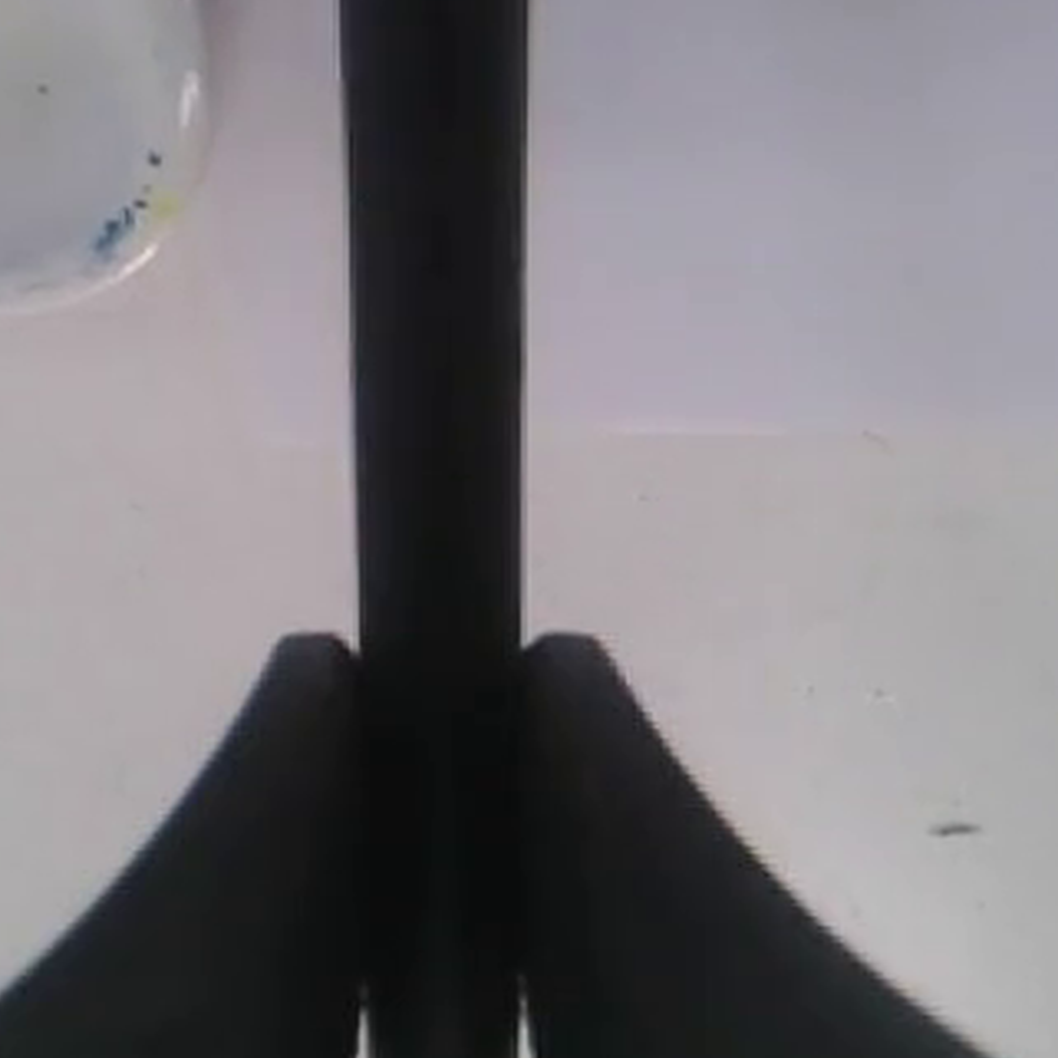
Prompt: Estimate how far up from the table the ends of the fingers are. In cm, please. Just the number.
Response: 6.1

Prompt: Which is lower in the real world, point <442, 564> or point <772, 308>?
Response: point <772, 308>

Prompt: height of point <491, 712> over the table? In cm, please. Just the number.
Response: 7.1

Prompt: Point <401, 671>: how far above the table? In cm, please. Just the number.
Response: 7.3

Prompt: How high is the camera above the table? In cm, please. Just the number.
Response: 14.2

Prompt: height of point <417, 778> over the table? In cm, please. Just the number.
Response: 7.5

